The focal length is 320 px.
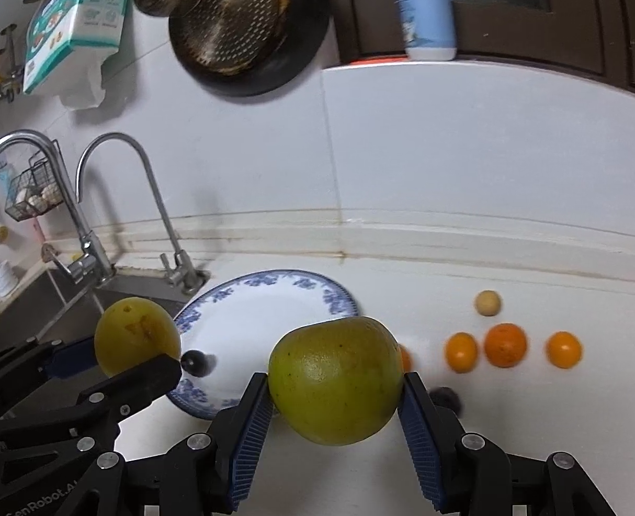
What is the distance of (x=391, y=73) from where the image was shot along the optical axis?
30.6 centimetres

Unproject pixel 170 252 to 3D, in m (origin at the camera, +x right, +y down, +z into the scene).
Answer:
(-0.271, -0.015, 0.553)

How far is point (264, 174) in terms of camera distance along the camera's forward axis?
0.431 metres

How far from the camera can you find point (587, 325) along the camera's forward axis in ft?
0.815

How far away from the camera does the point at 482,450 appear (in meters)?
0.061

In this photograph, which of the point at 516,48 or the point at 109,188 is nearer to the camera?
the point at 516,48

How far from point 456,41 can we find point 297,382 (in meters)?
0.417

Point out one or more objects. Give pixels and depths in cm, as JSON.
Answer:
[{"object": "small dark fruit", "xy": [197, 361], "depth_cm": 28.2}]

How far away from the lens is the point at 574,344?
0.206m

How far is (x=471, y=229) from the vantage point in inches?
14.36

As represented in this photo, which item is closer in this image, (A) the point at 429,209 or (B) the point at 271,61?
(B) the point at 271,61

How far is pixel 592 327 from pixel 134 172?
72.4 cm

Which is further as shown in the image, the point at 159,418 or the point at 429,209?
the point at 429,209

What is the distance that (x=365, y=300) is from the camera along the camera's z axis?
34.9 cm

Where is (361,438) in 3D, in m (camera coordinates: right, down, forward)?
(0.014, 0.060, 0.095)

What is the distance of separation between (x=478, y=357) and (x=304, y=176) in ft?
0.980

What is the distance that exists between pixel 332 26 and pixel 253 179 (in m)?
0.238

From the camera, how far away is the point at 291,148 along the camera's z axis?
0.398 m
